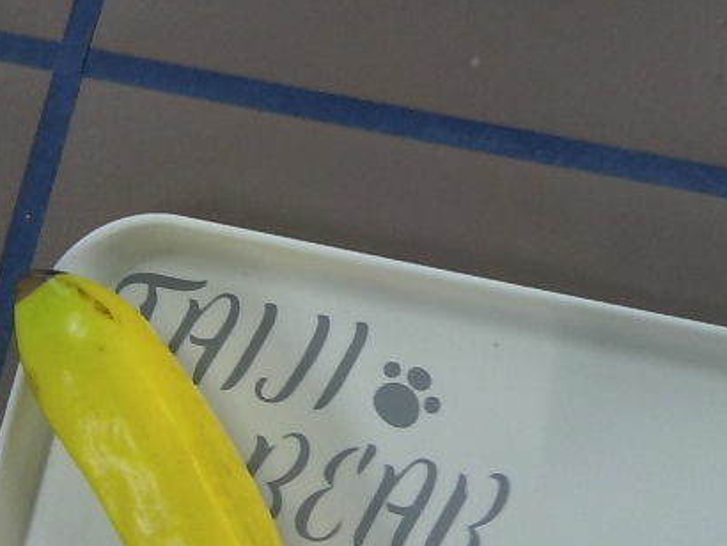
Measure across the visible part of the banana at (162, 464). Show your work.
Physical span ≈ 3.6 cm
Endpoints: (100, 498), (225, 432)
Span in the image = sqrt((225 - 100)^2 + (498 - 432)^2) = 141 px
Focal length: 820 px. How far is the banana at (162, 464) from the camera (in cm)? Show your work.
Distance = focal length * physical span / span in the image = 820 * 3.6 / 141 = 20.9 cm
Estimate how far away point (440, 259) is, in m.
0.257
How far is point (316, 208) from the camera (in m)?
0.260
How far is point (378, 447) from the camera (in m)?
0.247
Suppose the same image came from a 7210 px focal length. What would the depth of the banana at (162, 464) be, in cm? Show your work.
Distance = focal length * physical span / span in the image = 7210 * 3.6 / 141 = 184.1 cm
